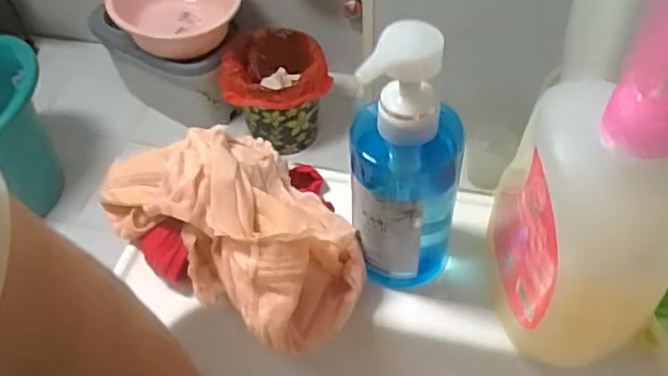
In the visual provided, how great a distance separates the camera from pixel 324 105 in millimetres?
1942

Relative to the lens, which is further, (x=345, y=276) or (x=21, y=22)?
(x=21, y=22)

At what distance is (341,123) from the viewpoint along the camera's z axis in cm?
195.5

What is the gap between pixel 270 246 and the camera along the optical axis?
0.368 metres

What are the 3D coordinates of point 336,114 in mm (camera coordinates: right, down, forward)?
(9, -235, 1942)

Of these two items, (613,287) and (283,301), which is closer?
(613,287)

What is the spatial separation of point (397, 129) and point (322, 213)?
0.106 m

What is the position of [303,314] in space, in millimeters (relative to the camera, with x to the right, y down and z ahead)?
(-20, 85, 411)

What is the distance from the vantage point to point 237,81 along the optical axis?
63.22 inches

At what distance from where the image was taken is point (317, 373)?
0.454 m

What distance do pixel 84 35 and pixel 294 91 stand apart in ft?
3.476

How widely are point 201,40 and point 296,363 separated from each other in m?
1.346

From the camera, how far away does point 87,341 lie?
257 mm

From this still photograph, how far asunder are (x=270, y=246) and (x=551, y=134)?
17.2cm

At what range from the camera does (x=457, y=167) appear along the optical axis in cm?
37.4

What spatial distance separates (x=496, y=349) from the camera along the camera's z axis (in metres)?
0.410

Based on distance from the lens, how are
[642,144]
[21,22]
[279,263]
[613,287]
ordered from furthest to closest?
[21,22] > [279,263] > [613,287] > [642,144]

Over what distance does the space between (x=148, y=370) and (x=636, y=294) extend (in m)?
0.244

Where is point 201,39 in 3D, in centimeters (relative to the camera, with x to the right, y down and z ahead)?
(-35.5, -40.0, 163.8)

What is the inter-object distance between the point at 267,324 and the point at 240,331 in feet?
0.223

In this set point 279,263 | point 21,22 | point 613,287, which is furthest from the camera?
point 21,22

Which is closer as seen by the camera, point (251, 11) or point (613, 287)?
point (613, 287)

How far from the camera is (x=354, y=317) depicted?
429 millimetres
